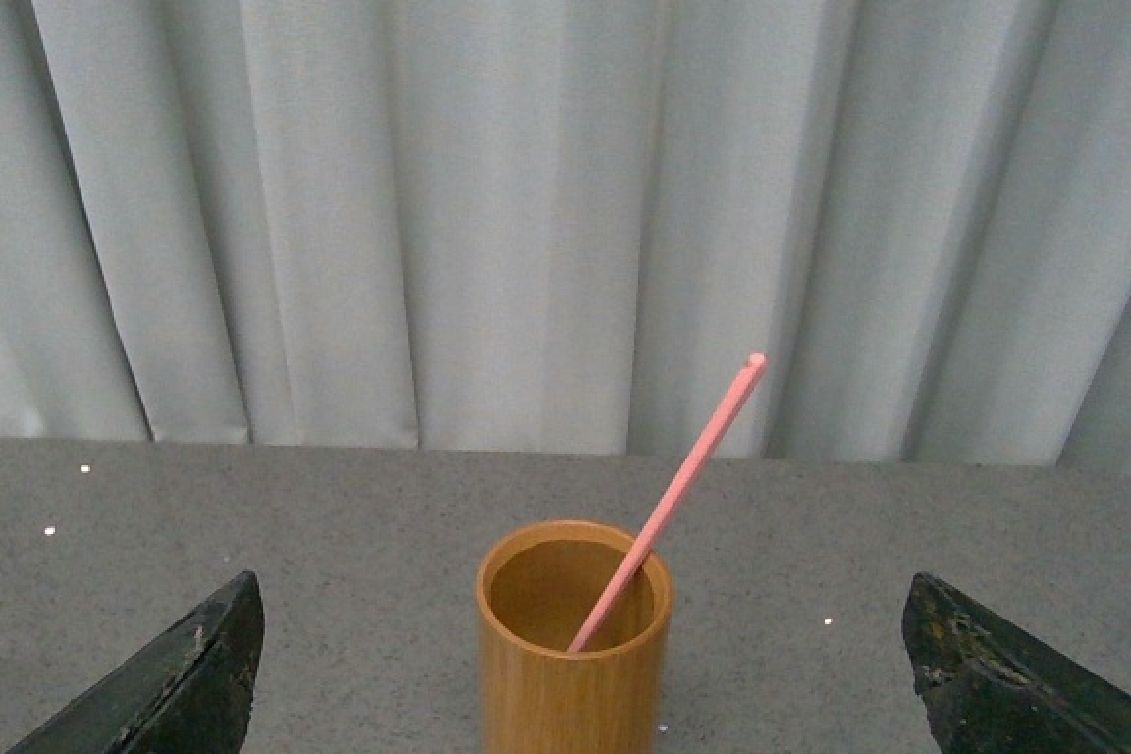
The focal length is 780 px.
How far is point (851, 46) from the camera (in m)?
0.51
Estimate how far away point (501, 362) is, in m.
0.60
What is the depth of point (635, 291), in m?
0.57
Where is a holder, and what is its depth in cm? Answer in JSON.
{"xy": [572, 680], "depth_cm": 29.0}
